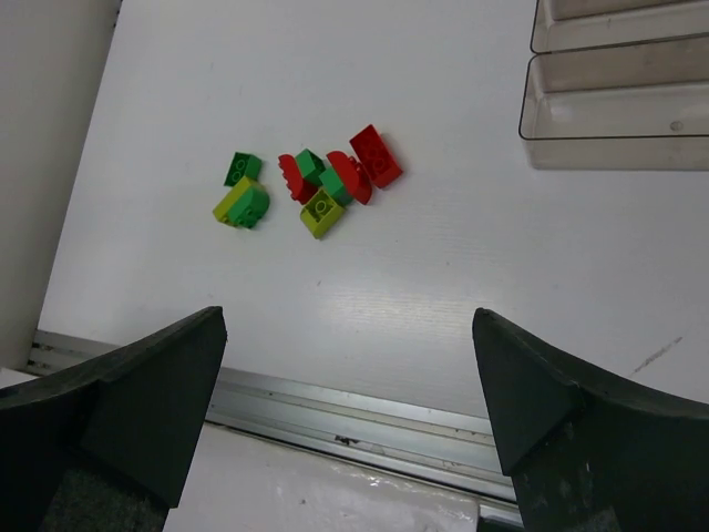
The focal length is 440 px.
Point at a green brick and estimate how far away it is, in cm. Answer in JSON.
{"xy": [245, 163], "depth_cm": 54.5}
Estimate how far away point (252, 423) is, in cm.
49.4
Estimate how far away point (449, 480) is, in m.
0.389
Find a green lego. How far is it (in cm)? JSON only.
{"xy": [321, 211], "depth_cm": 47.9}
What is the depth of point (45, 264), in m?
0.782
